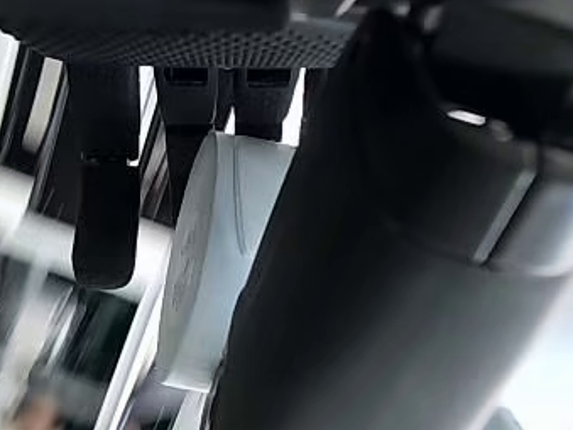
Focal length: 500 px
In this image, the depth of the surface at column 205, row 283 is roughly 11 cm.
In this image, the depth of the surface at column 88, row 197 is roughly 13 cm.
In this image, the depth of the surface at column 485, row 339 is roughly 5 cm.
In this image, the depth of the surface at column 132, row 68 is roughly 12 cm.
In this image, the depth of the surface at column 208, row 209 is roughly 11 cm.
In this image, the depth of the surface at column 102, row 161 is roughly 13 cm.
